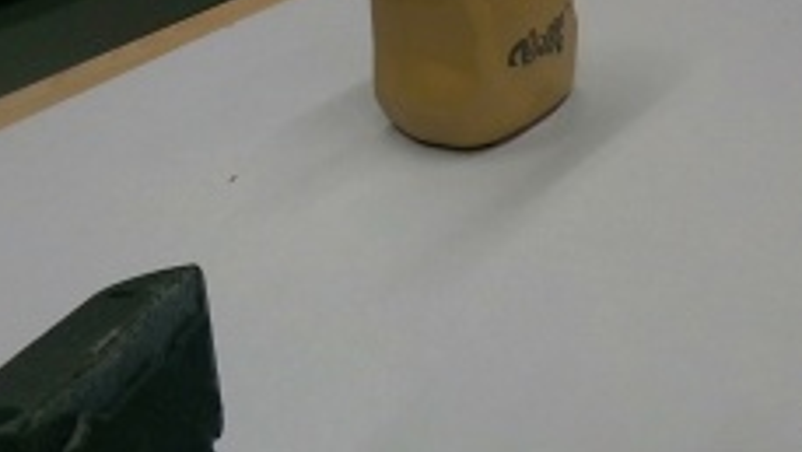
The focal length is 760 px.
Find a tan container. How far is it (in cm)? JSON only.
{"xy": [471, 29], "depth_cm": 26.4}
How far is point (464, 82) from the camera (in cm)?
27.4
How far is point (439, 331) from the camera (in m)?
0.222
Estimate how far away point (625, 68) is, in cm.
33.6
